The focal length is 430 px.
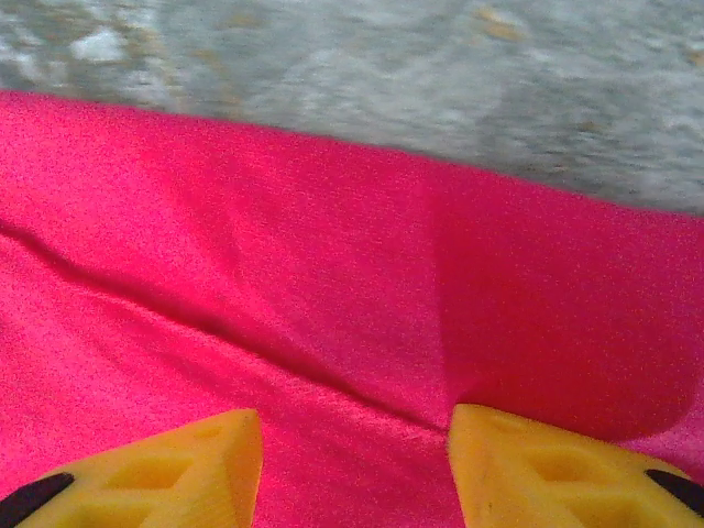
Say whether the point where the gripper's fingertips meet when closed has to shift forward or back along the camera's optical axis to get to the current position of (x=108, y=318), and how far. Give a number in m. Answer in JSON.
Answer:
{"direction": "forward", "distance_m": 0.027}

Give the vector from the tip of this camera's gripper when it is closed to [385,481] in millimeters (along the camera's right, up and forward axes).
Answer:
(7, -16, 8)

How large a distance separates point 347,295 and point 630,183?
0.057 m

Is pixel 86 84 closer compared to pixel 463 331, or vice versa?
pixel 463 331

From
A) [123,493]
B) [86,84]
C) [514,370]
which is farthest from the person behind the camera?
[86,84]

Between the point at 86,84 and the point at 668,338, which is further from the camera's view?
the point at 86,84

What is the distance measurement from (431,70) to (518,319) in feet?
0.161

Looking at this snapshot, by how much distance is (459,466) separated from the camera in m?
0.088

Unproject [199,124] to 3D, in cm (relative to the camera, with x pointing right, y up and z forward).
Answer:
(-3.5, 3.2, 9.9)

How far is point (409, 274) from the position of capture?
0.086m

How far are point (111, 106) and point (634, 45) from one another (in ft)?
0.373

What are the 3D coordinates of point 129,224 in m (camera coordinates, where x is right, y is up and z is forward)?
(-0.059, 0.010, 0.112)

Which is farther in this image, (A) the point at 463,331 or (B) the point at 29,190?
(B) the point at 29,190

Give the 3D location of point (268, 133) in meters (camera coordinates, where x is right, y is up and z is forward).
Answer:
(-0.018, 0.028, 0.093)

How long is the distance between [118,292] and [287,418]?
0.194 ft

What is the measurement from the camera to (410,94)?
0.269ft

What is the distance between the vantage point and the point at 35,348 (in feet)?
0.440

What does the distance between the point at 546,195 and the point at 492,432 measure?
0.141 ft

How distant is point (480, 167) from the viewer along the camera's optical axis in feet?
0.264

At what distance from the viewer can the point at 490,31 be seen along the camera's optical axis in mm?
74

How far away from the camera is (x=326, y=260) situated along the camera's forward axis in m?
0.094

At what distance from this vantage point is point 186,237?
4.18 inches

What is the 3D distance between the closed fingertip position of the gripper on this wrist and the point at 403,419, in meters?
0.010

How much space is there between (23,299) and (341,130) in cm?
11.3

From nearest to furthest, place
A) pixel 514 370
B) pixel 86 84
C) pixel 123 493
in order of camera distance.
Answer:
pixel 123 493 → pixel 514 370 → pixel 86 84

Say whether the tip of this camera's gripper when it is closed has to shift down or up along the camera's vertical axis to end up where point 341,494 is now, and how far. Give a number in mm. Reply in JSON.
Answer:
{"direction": "down", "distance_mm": 24}

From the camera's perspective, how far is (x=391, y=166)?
83mm
